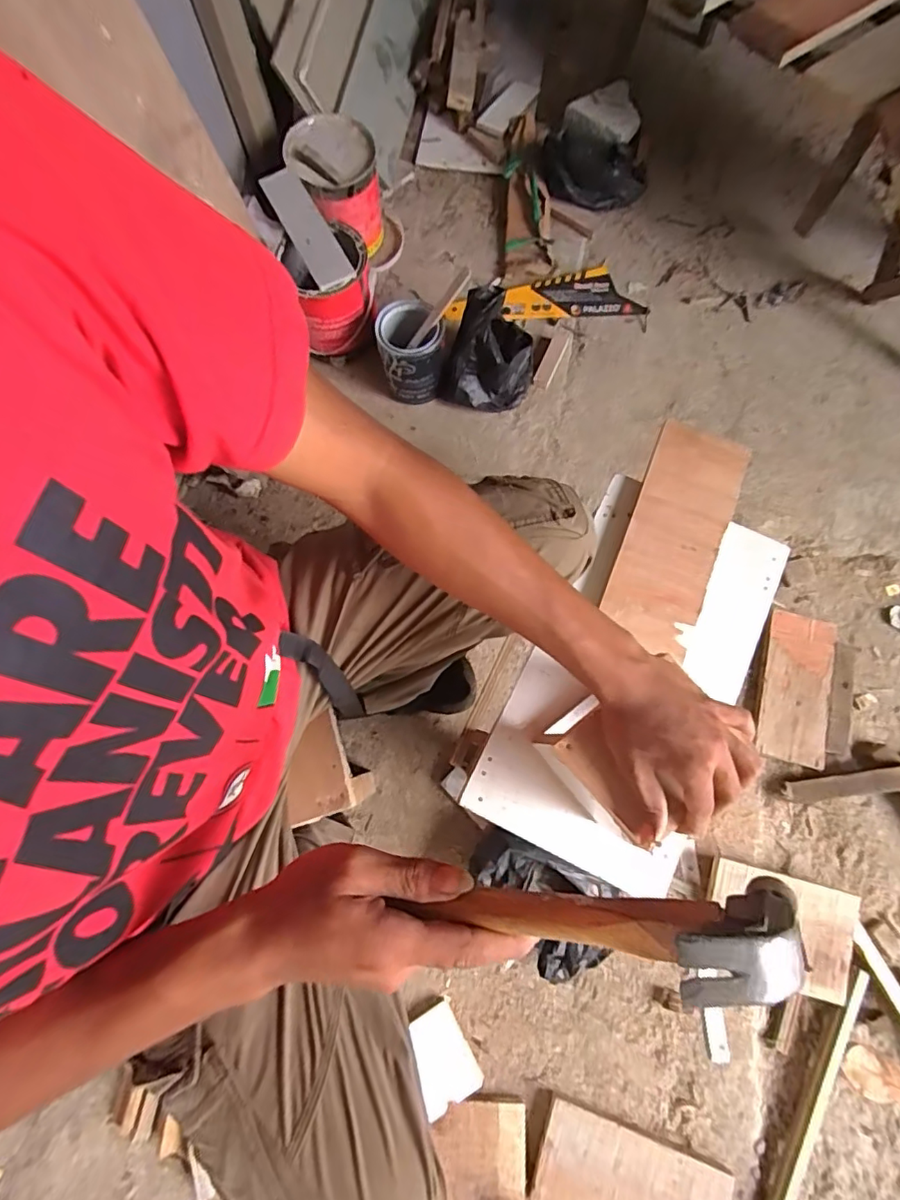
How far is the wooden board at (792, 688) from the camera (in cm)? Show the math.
Endpoints: (802, 615), (787, 764)
True size ≈ 22.8 cm
Apparent size = √((802 − 787)² + (764 − 615)²) = 150 px
Focal length ≈ 550 px
Distance from the camera = focal length × true size / apparent size = 550 × 22.8 / 150 = 83.6 cm
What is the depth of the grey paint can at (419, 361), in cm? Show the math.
Endpoints: (409, 298), (409, 405)
True size ≈ 17.7 cm
Apparent size = 405 − 298 = 107 px
Distance from the camera = focal length × true size / apparent size = 550 × 17.7 / 107 = 91.0 cm
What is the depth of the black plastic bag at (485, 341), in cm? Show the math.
Endpoints: (490, 284), (490, 413)
True size ≈ 21.2 cm
Apparent size = 413 − 284 = 129 px
Distance from the camera = focal length × true size / apparent size = 550 × 21.2 / 129 = 90.4 cm
